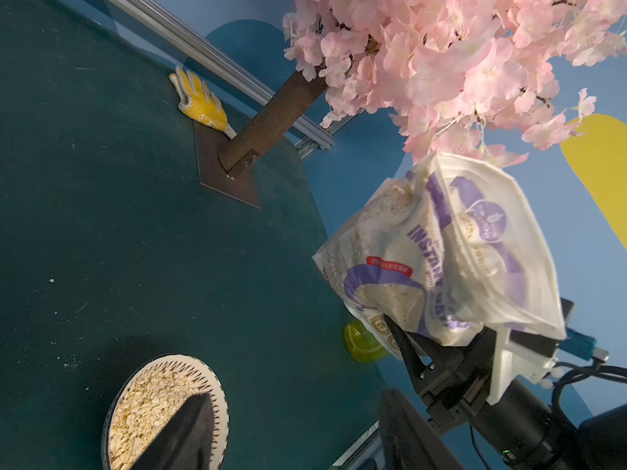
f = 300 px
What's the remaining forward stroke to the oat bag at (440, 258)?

~0.10 m

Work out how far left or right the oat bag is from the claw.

0.09 m to the right

